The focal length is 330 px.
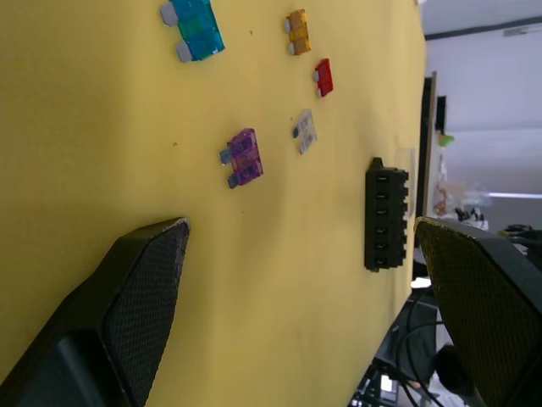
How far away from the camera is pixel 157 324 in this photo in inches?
2.90

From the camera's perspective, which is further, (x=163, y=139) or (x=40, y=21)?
(x=163, y=139)

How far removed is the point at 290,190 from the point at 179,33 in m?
0.09

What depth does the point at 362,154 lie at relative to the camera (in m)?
0.28

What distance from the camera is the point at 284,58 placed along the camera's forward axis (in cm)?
15.3

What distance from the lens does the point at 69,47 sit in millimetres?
70

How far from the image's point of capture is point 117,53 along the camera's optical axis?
0.261ft

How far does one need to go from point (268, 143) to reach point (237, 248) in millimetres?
47

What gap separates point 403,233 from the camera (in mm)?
298

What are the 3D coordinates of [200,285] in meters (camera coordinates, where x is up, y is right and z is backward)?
(-0.027, -0.020, -0.106)

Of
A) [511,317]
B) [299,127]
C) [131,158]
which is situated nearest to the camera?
[511,317]

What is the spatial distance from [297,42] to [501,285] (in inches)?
5.29

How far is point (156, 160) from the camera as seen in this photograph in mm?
91

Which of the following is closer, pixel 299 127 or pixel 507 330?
pixel 507 330

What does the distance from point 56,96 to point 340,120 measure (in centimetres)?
18.4

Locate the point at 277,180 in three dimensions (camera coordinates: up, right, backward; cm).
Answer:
(0.9, 0.6, -14.9)

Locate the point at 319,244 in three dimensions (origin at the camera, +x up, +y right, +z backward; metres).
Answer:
(-0.027, 0.033, -0.196)

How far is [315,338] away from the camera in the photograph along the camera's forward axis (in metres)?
0.20

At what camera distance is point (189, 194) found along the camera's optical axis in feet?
0.33

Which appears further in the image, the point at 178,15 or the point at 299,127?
the point at 299,127

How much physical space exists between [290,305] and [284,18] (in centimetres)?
13.5

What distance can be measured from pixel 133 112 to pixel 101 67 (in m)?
0.01

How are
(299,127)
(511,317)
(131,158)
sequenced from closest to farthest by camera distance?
(511,317) < (131,158) < (299,127)
